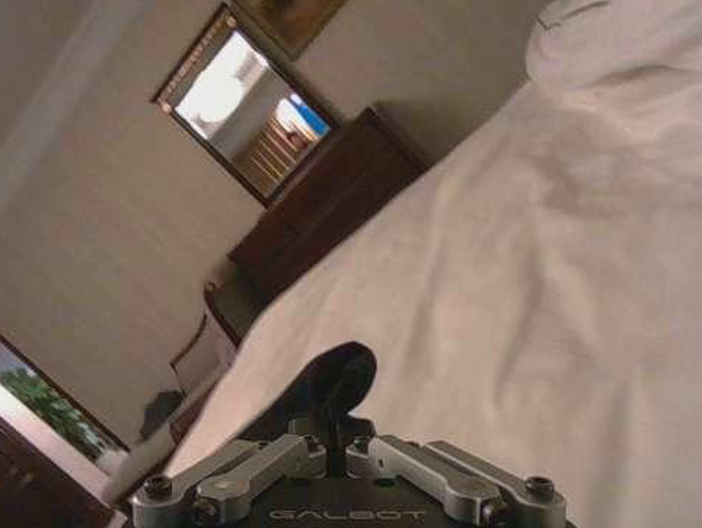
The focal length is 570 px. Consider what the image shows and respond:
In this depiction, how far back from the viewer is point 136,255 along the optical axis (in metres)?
3.791

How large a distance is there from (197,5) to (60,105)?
1095 mm

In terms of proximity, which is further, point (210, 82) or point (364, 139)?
point (210, 82)

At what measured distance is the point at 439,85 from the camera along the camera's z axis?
10.698 ft

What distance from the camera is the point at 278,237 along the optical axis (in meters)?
3.135

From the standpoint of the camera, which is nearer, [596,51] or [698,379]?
[698,379]

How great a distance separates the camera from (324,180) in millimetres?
3007

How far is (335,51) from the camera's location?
3.263m

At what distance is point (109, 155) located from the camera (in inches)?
141.09

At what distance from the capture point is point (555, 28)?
107.1 cm

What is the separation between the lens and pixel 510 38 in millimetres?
3146

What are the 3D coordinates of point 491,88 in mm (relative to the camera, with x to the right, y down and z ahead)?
(758, -952, 3235)

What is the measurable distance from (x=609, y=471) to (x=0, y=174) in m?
4.211

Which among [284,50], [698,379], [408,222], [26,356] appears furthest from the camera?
[26,356]

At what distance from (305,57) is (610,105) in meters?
2.764

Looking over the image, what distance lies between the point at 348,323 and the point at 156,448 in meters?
3.061

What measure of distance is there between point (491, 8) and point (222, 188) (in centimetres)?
182.3

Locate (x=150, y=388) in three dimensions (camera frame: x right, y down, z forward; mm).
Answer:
(-1498, 933, 4113)

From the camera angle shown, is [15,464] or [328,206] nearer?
[328,206]

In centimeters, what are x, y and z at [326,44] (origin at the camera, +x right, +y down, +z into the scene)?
(-13.9, -122.1, 325.3)

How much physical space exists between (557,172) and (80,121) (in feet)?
11.709

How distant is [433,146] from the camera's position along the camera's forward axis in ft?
11.054

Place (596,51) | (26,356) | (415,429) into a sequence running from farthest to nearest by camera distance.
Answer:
(26,356) > (596,51) > (415,429)
